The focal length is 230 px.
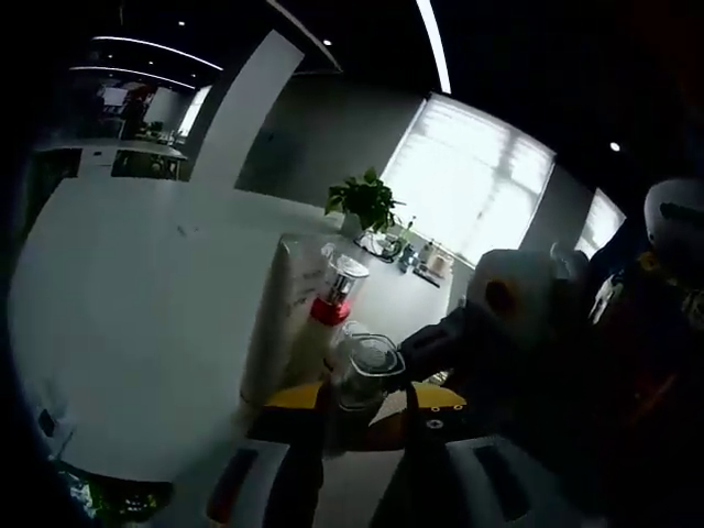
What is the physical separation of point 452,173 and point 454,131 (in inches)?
21.09

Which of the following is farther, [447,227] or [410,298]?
[447,227]

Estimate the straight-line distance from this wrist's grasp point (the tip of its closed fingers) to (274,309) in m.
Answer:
0.057

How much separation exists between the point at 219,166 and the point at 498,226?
3180 mm

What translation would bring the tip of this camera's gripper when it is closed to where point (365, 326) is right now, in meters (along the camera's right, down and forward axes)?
(0.008, 0.046, 0.334)

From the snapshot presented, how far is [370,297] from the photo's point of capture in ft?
1.990

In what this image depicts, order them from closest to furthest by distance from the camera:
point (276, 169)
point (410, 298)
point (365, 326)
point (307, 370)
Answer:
point (307, 370), point (365, 326), point (410, 298), point (276, 169)

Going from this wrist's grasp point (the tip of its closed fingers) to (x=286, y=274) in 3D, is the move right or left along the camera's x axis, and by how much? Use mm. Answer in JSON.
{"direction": "left", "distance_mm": 37}

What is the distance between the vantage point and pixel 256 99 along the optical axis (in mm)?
1842

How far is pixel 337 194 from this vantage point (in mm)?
1167

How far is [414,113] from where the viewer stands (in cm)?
214.9

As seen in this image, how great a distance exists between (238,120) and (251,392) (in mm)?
2822

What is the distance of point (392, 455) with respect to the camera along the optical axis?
0.673ft

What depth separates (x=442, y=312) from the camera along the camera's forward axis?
78.4 cm

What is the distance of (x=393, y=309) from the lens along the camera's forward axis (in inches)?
23.77

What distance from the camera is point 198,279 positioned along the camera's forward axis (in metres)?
0.312

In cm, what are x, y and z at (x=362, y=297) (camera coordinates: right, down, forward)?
(-0.2, 5.0, 58.5)

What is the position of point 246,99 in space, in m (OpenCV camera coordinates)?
(-1.283, -1.966, 1.752)

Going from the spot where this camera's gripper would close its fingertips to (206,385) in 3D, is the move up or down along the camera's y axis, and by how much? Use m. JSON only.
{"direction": "down", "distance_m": 0.059}

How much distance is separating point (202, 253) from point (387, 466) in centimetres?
47.0

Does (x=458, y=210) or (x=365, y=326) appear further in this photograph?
(x=458, y=210)

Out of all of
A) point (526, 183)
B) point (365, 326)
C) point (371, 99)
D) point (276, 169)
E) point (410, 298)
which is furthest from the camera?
point (276, 169)

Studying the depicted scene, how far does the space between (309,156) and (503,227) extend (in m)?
2.440

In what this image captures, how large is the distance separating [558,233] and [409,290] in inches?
91.00

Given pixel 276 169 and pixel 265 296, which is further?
pixel 276 169

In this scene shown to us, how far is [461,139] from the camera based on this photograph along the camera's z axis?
2.103 meters

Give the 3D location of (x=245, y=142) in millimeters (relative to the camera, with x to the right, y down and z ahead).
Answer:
(-1380, -1591, 2137)
